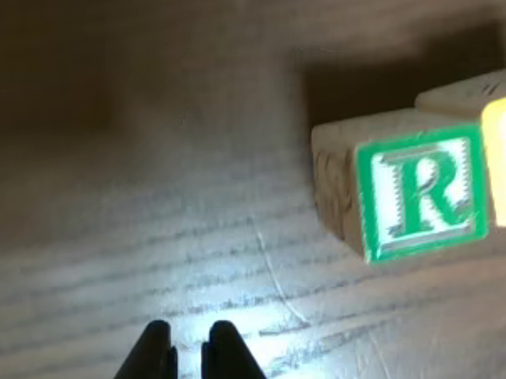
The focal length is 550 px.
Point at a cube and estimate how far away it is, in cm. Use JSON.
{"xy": [399, 160], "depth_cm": 11.9}
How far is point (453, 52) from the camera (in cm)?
14.7
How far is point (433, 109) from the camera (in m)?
0.14
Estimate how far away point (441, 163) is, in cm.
12.0
